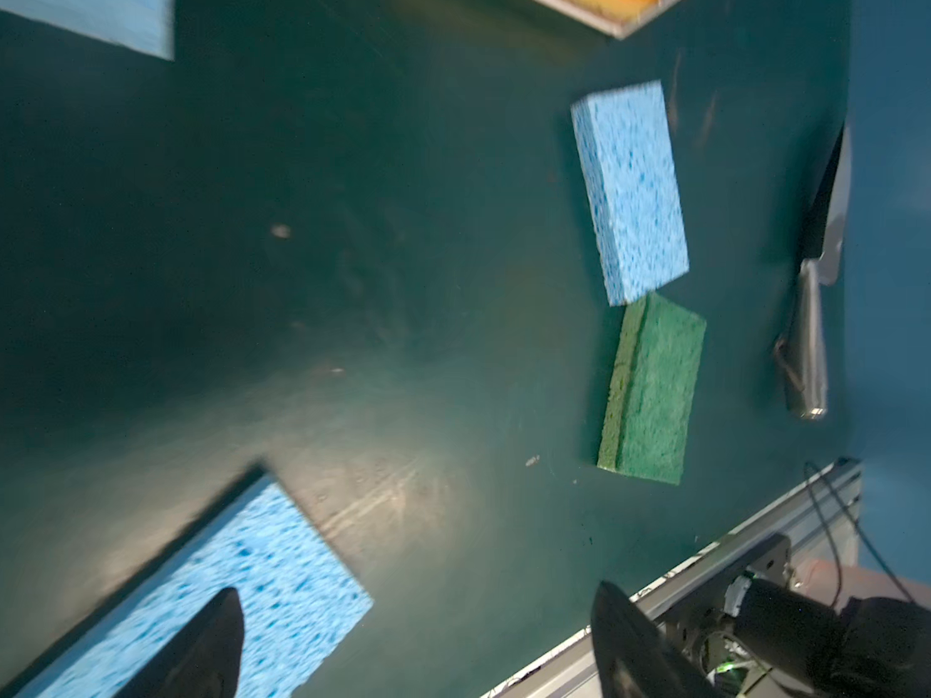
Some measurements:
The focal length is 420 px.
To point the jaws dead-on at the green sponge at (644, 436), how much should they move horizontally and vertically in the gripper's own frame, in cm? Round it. It's 15 cm to the right and 9 cm down in the gripper's frame.
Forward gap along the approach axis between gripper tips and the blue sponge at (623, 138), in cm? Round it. Looks like 23 cm.
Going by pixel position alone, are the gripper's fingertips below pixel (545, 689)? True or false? False.
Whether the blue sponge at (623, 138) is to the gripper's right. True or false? True.
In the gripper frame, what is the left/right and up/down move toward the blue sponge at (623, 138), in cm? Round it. The in-plane displacement from the gripper axis to the blue sponge at (623, 138) amounts to 13 cm to the right and 8 cm up.
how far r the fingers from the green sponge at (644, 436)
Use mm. It's 243 mm.
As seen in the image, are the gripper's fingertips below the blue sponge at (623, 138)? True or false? True.
